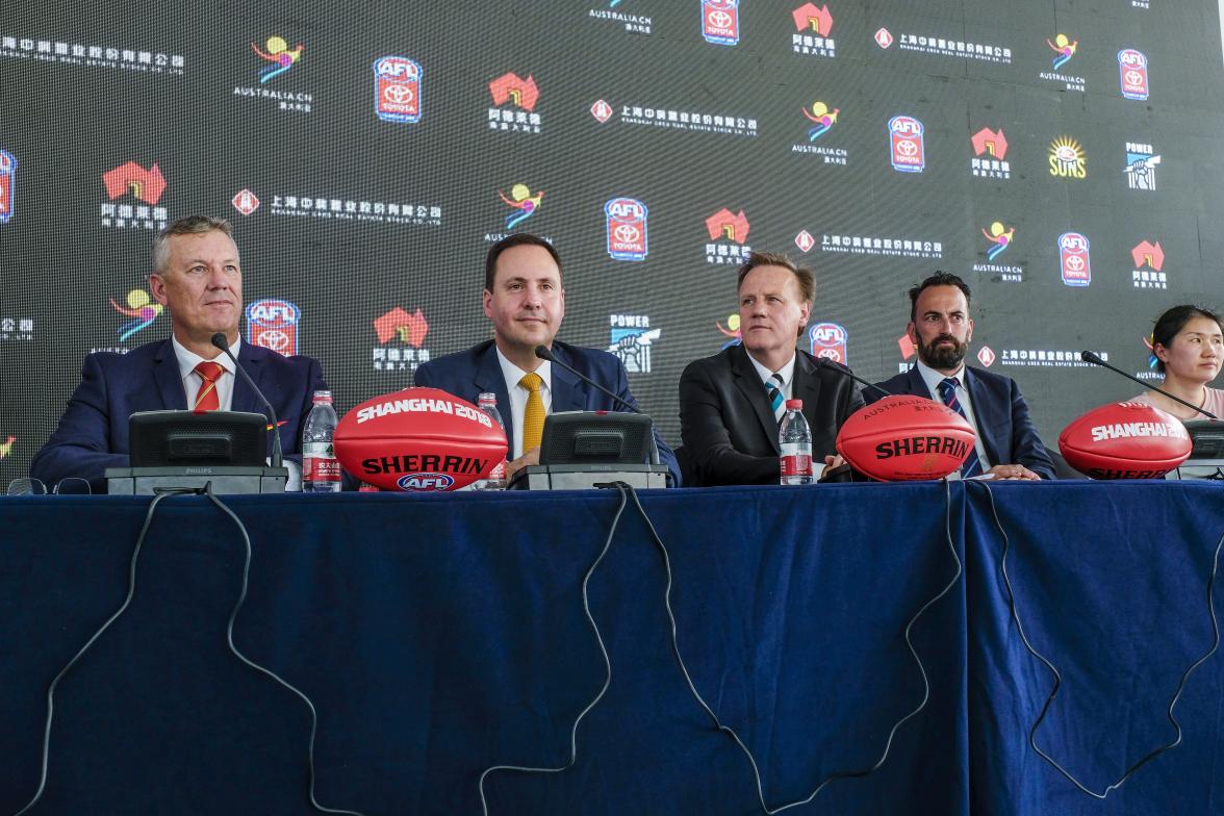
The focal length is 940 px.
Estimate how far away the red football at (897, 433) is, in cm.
133.8
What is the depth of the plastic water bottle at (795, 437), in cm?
183.2
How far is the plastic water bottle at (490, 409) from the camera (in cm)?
159.5
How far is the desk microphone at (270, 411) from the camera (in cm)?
140.0
